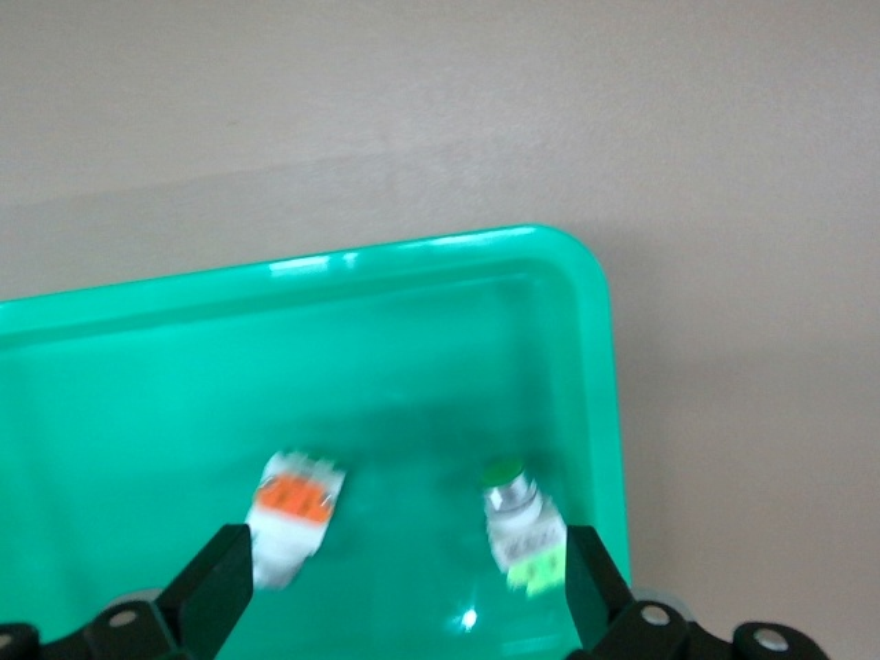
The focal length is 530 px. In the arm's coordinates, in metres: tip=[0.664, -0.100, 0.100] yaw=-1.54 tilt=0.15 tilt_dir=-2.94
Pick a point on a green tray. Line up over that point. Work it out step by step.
Green tray: at (414, 360)
Going straight down, the gripper lands at: (418, 406)
Error right in the picture ≈ -0.001 m
Error up in the picture ≈ 0.025 m
Picture right, in the arm's axes = (cos(yaw), sin(yaw)) = (cos(-1.54), sin(-1.54)) = (0.031, -1.000)
Picture up, in the arm's axes = (-sin(yaw), cos(yaw)) = (1.000, 0.031)
Move = error right × picture right + error up × picture up = -0.001 × (0.031, -1.000) + 0.025 × (1.000, 0.031) = (0.025, 0.002) m
New position = tip + move = (0.664, -0.100) + (0.025, 0.002) = (0.689, -0.098) m
Distance to move = √(0.025² + 0.002²) = 0.025 m
Already lined up (within 0.02 m)? 0.025 ≥ 0.02, so no
